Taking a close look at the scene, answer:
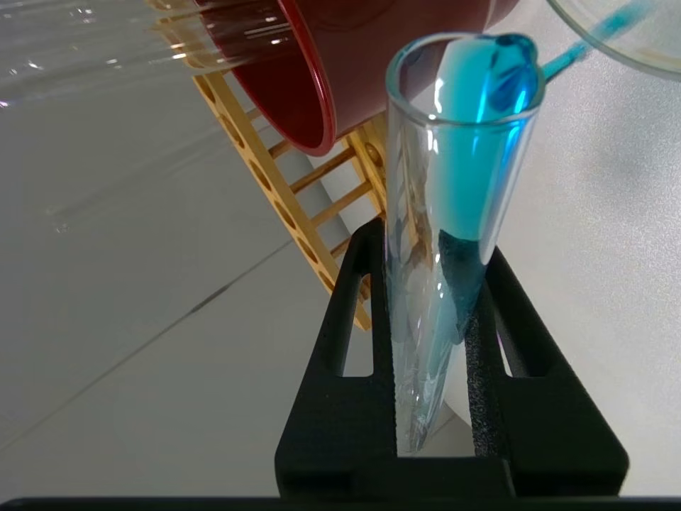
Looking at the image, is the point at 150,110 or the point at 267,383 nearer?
the point at 150,110

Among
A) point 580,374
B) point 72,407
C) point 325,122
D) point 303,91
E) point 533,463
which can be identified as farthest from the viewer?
point 72,407

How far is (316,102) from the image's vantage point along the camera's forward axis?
6.68 inches

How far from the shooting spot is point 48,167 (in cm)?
42.2

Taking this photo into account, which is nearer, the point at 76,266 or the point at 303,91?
the point at 303,91

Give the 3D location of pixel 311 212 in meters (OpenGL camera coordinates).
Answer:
(-0.032, 0.050, -0.541)

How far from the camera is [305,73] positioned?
17.4cm

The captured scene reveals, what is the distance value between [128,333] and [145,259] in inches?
3.21

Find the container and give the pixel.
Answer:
[676, 42]

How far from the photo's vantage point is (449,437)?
739 millimetres

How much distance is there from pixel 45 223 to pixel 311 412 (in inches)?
17.56

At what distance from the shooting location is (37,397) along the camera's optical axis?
0.474m

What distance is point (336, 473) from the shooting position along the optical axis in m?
0.067

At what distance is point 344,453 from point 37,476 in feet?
1.829

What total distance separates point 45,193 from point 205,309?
18.6cm

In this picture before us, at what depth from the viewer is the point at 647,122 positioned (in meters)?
0.143

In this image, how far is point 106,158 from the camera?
437mm

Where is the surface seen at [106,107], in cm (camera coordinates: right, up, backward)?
(-20.7, 13.2, -42.3)
